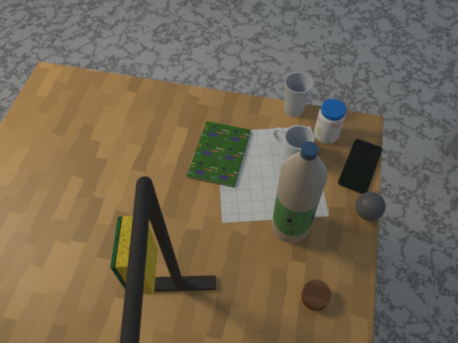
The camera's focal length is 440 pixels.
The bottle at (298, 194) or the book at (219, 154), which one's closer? bottle
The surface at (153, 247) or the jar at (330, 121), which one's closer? surface at (153, 247)
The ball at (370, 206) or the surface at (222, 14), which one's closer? ball at (370, 206)
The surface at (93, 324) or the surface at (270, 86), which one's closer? surface at (93, 324)
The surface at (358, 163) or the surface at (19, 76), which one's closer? surface at (358, 163)
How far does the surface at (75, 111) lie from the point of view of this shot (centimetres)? 121.7
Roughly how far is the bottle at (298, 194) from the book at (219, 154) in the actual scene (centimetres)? 35.6
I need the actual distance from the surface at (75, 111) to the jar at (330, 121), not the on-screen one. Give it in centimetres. 68.6
